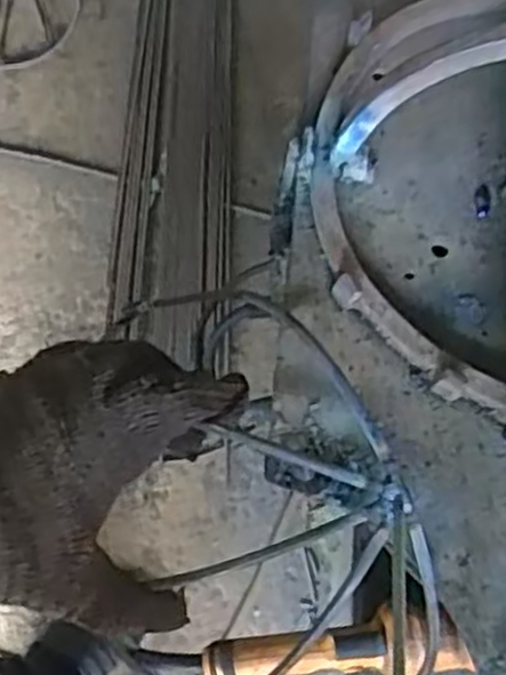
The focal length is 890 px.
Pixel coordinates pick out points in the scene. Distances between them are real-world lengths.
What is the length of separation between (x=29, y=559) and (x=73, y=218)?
1.065 m

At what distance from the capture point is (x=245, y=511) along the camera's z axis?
1.215m

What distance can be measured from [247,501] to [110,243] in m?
0.452

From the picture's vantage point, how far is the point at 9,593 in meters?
0.372

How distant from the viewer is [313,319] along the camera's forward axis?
0.400 m

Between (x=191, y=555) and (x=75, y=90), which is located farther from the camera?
(x=75, y=90)

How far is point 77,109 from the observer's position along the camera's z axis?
1.456 metres

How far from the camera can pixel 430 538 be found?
0.369 metres

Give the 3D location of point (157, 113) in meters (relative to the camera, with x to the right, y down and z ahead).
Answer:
(-0.153, -0.356, 1.443)

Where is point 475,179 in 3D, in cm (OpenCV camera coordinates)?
(10.7, -7.5, 42.9)

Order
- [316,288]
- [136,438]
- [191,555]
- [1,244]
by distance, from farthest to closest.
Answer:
[1,244]
[191,555]
[316,288]
[136,438]

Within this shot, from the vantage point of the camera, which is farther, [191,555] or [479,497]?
[191,555]

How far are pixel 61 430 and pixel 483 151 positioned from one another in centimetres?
24.1

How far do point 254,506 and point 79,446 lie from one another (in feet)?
2.867

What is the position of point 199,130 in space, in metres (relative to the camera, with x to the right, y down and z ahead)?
(-0.087, -0.331, 1.453)

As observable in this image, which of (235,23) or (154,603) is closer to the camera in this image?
(154,603)

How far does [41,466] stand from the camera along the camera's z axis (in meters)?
0.364

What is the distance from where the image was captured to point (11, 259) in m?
1.365

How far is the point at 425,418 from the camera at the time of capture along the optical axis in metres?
0.385

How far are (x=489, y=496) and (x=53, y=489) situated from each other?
184mm

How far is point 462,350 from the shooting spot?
39.5cm

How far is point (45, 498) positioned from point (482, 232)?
0.232m

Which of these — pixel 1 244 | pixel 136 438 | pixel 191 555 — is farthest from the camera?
pixel 1 244
